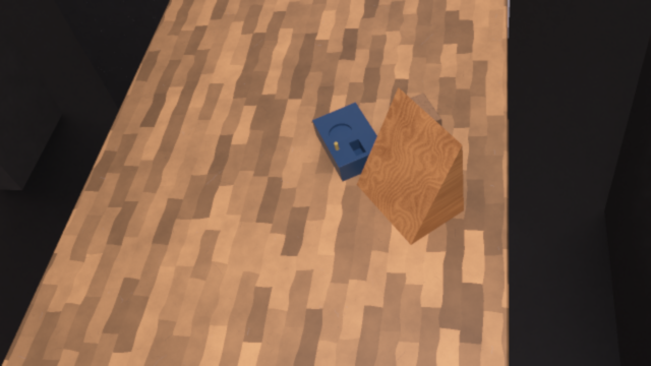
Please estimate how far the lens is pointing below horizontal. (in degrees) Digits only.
51
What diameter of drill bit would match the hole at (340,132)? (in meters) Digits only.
0.03
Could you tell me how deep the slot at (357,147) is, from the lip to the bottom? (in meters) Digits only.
0.02
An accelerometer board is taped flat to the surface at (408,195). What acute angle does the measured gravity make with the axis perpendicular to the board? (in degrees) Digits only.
57
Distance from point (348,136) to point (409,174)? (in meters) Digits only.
0.14
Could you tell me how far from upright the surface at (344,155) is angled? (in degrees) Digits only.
90
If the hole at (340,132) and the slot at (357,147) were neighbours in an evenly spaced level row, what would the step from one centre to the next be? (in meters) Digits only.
0.04
